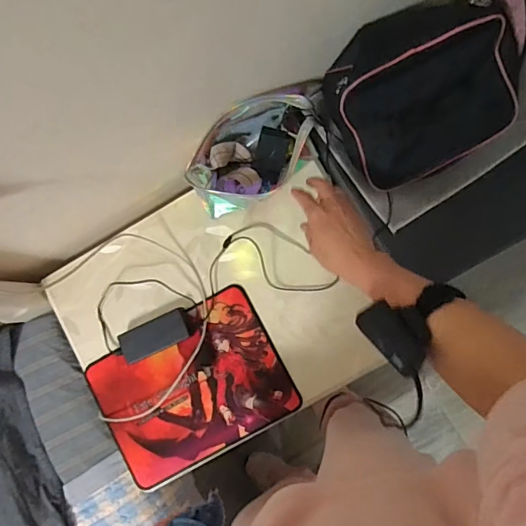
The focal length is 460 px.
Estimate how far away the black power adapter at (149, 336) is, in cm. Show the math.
Endpoints: (120, 351), (186, 322)
Physical size ~ 12.1 cm
Apparent size = sqrt((186 - 120)**2 + (351 - 322)**2) = 72 px
Depth = focal length * physical size / apparent size = 460 * 12.1 / 72 = 77.3 cm
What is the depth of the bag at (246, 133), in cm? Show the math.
Endpoints: (184, 175), (320, 83)
Physical size ~ 26.0 cm
Apparent size = sqrt((320 - 184)**2 + (175 - 83)**2) = 164 px
Depth = focal length * physical size / apparent size = 460 * 26.0 / 164 = 72.9 cm
